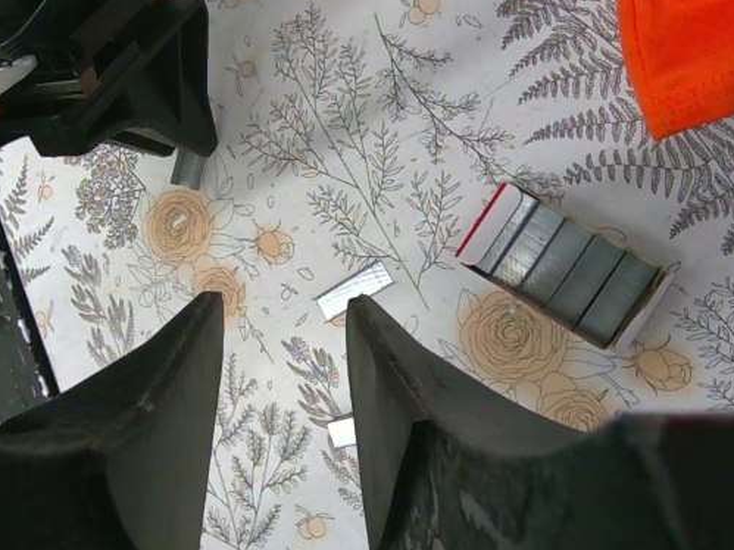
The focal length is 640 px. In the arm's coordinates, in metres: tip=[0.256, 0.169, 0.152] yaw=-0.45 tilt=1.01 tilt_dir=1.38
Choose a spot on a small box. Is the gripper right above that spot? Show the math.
Small box: at (572, 275)
Going straight down, the gripper lands at: (409, 296)
Error right in the picture ≈ 0.068 m
Error up in the picture ≈ 0.008 m
Picture right, in the arm's axes = (cos(yaw), sin(yaw)) = (cos(-0.45), sin(-0.45)) = (0.900, -0.435)
Picture up, in the arm's axes = (-sin(yaw), cos(yaw)) = (0.435, 0.900)
Move = error right × picture right + error up × picture up = 0.068 × (0.900, -0.435) + 0.008 × (0.435, 0.900) = (0.065, -0.022) m
Target = tip + move = (0.256, 0.169) + (0.065, -0.022) = (0.321, 0.147) m
Length of the move = √(0.065² + (-0.022)²) = 0.069 m
Lined up (within 0.02 m)? 0.069 ≥ 0.02, so no
